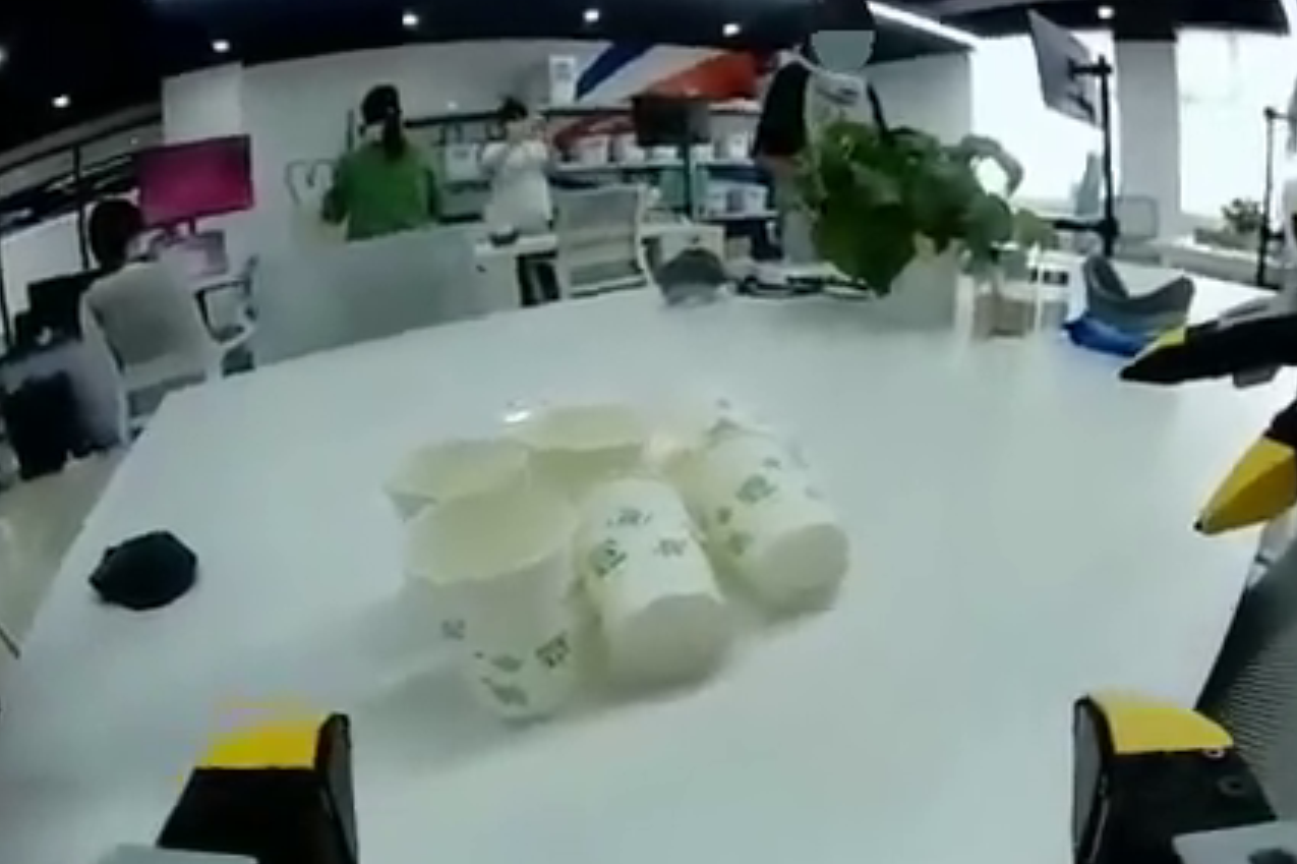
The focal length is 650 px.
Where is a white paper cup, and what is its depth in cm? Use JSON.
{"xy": [639, 551], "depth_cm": 27.4}
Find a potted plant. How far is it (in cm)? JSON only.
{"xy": [895, 199], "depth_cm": 79.9}
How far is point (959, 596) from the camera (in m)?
0.317
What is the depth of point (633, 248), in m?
3.213
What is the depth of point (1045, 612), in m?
0.293
